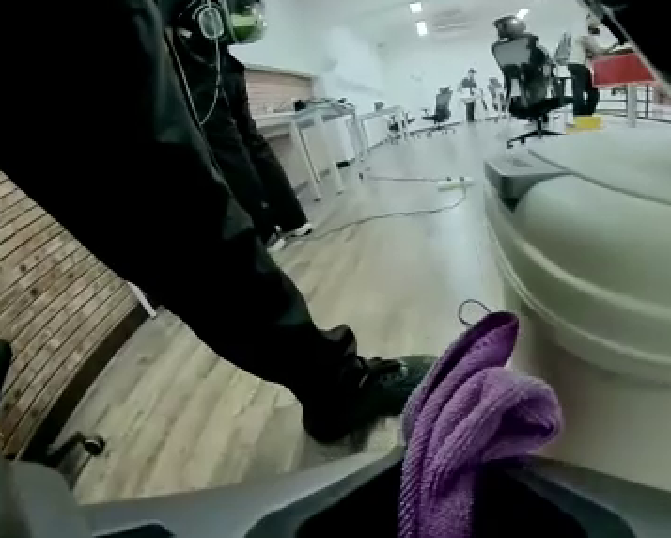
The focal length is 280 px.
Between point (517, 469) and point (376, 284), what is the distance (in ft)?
2.759

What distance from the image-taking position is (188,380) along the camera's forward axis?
2.803 ft

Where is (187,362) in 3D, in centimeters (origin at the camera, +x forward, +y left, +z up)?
(95.9, 51.8, -29.2)

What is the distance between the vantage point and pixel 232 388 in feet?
2.410

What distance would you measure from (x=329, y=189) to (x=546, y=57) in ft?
7.592

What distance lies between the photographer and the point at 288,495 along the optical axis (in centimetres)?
6.7

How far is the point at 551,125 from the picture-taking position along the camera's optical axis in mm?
2117

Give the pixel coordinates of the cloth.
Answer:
[467,439]

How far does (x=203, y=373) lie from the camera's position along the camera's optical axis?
0.854 meters

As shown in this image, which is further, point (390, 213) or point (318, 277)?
point (390, 213)

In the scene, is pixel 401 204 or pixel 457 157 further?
pixel 457 157

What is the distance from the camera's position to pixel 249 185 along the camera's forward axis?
1452 millimetres

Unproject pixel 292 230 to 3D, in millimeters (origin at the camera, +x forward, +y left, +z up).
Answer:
(1774, 258, 227)

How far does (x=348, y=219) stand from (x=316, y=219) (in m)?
0.350

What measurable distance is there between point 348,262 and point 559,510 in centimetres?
110.7

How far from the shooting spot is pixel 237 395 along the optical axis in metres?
0.699

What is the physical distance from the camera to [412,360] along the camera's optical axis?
522 mm

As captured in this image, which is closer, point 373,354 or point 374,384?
point 374,384
